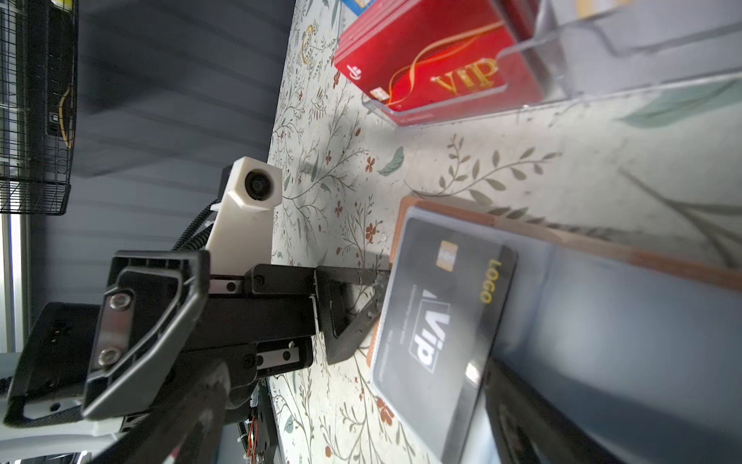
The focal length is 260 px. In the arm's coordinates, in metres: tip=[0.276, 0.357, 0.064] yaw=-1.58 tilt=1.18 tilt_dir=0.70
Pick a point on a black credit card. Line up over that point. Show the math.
Black credit card: pixel (437, 321)
Going straight down, the gripper lands at: (431, 363)
Error right in the picture ~ 0.007 m
Error up in the picture ~ 0.017 m
Picture right, in the arm's axes = (cos(yaw), sin(yaw)) = (cos(-1.58), sin(-1.58)) = (-0.009, -1.000)
Picture up, in the arm's axes = (-sin(yaw), cos(yaw)) = (1.000, -0.009)
Move = error right * picture right + error up * picture up = 0.007 * (-0.009, -1.000) + 0.017 * (1.000, -0.009) = (0.017, -0.007) m
New position = tip + move = (0.276, 0.357) + (0.017, -0.007) = (0.293, 0.350) m
Distance to move = sqrt(0.017**2 + (-0.007)**2) = 0.018 m
Lined up before moving (within 0.02 m)? 0.018 < 0.02, so yes
